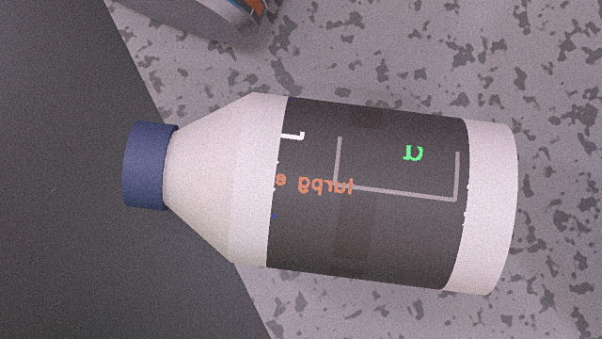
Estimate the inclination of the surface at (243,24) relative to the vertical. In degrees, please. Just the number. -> 10
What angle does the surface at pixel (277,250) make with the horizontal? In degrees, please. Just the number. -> 51
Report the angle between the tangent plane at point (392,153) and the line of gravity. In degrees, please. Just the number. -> 65
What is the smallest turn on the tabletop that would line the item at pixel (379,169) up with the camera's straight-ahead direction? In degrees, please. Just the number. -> 80
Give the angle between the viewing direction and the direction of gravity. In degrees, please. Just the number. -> 4
